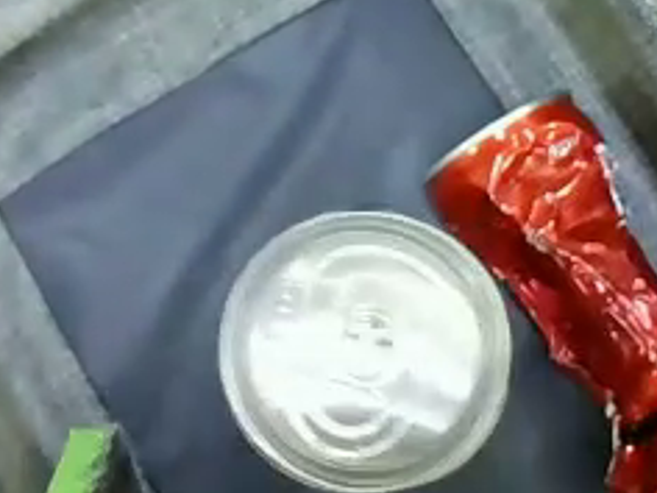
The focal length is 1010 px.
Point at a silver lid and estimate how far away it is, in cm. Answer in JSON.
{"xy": [363, 352], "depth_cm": 18.7}
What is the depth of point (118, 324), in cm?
31.3
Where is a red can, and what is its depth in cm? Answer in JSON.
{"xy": [521, 193], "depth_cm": 27.2}
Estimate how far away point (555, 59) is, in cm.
32.2
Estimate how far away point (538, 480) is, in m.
0.30
